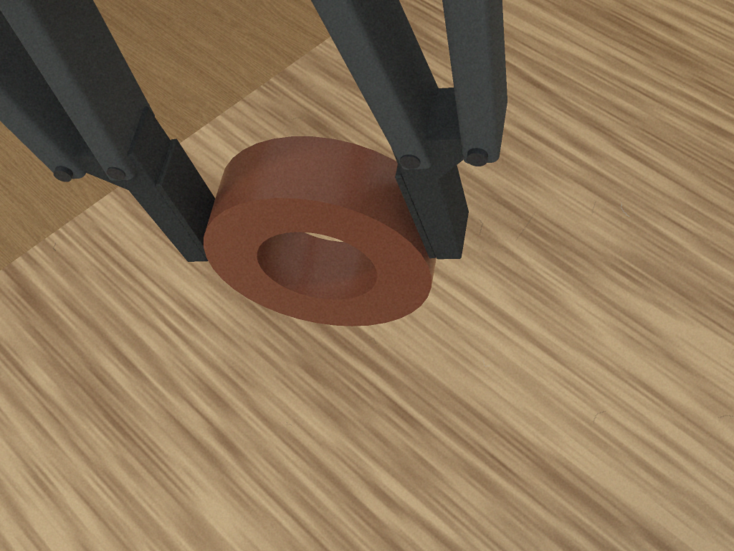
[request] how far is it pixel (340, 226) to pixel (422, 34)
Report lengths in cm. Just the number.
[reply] 45.4
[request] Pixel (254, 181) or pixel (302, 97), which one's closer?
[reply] pixel (254, 181)
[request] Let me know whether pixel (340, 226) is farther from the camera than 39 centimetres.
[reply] No
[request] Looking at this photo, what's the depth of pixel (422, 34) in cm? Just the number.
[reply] 70.9
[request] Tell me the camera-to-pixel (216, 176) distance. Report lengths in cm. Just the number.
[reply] 65.5
